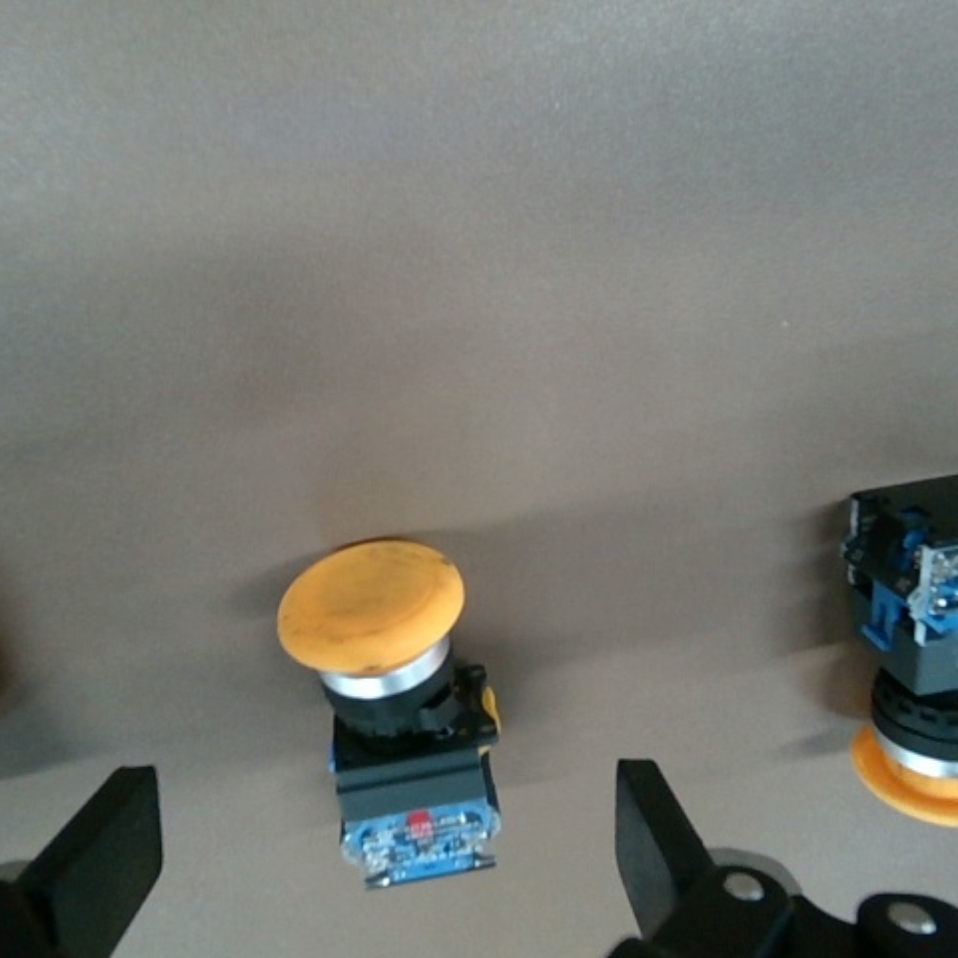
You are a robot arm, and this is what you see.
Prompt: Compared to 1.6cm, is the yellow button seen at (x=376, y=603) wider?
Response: yes

